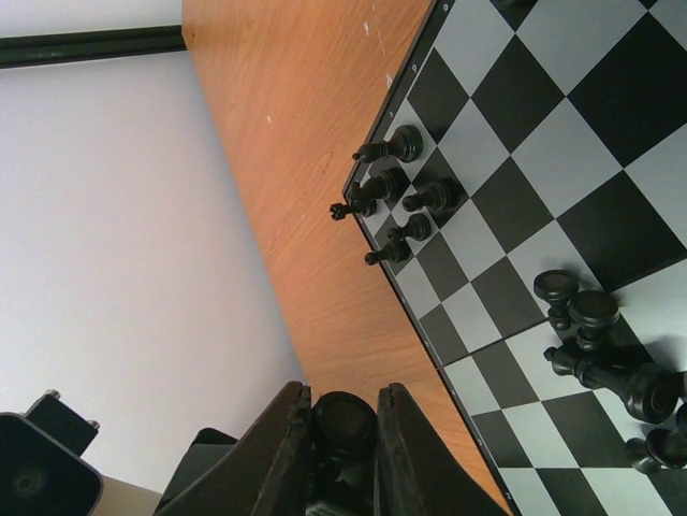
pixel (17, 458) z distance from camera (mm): 124
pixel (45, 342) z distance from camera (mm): 561
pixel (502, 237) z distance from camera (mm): 187
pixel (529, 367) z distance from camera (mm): 195
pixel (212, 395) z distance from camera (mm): 614
